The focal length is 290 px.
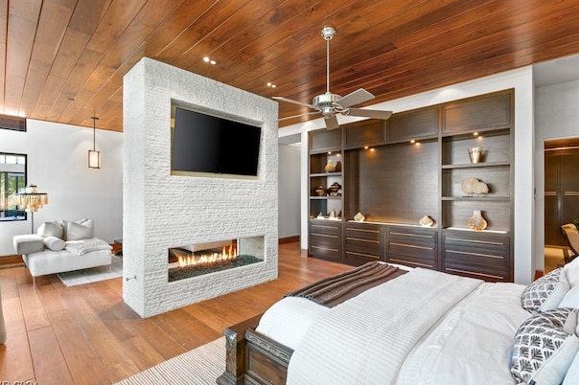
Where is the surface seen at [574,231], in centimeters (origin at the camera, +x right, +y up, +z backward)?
(443, -60, -440)

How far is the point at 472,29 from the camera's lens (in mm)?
2818

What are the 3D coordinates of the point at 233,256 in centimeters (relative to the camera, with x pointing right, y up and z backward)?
(-91, -104, -464)

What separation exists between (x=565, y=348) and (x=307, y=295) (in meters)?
1.33

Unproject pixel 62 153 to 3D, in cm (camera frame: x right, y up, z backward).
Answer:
(-489, 84, -619)

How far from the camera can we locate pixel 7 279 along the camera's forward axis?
4.60 m

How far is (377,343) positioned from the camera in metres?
1.43

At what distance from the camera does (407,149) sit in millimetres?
5295

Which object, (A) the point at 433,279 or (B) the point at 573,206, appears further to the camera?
(B) the point at 573,206

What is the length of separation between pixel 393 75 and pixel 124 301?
183 inches

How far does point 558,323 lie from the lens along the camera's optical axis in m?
1.29

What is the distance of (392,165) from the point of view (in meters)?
5.52

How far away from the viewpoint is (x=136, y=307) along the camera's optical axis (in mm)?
3343

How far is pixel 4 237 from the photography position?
553cm

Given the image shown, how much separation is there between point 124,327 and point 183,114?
2.49 metres

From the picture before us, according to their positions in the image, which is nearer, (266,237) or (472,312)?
(472,312)

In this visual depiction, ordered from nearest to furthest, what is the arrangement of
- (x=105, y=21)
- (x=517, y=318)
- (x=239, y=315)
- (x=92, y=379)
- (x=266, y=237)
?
(x=517, y=318) → (x=92, y=379) → (x=105, y=21) → (x=239, y=315) → (x=266, y=237)

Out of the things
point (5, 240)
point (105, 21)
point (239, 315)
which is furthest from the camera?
point (5, 240)

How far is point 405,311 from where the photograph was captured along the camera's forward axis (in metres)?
1.73

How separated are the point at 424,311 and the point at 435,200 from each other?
3.67 m

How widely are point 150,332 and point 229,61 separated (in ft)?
10.2

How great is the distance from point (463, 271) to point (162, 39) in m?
4.99

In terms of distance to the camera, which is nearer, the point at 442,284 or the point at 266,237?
the point at 442,284
